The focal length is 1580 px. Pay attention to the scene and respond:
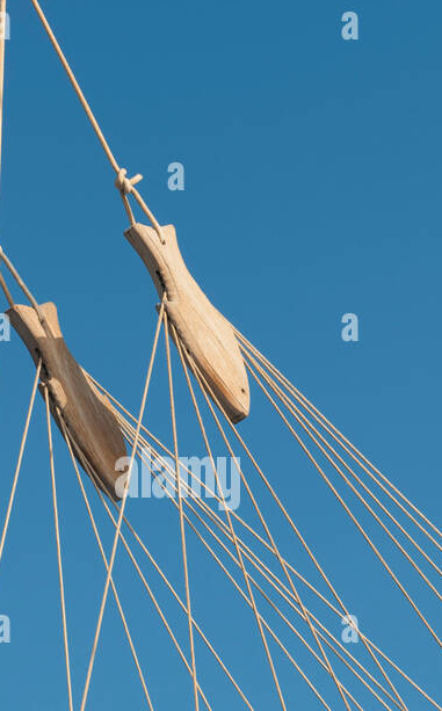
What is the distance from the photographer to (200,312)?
7638 millimetres

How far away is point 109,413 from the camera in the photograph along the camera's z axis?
817 centimetres

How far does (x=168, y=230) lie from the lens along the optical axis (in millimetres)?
7492

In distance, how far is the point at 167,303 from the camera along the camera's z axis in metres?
7.51

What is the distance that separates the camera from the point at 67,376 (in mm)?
8091

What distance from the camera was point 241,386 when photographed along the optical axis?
779 cm

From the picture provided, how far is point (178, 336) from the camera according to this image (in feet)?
25.0
